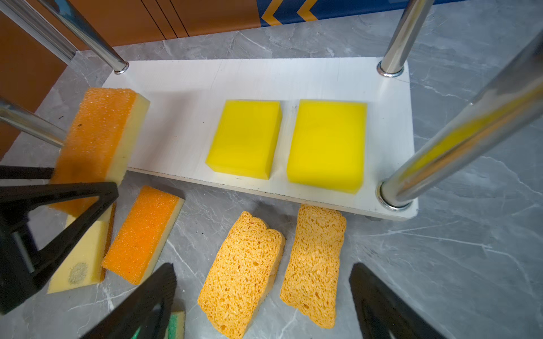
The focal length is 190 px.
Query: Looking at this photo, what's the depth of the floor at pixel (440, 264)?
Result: ~208 mm
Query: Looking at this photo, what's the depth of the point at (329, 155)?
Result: ~184 mm
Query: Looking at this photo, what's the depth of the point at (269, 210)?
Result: ~269 mm
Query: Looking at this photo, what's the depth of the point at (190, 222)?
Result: ~285 mm
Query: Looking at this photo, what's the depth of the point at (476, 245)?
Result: ~208 mm
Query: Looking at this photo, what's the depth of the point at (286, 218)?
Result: ~259 mm
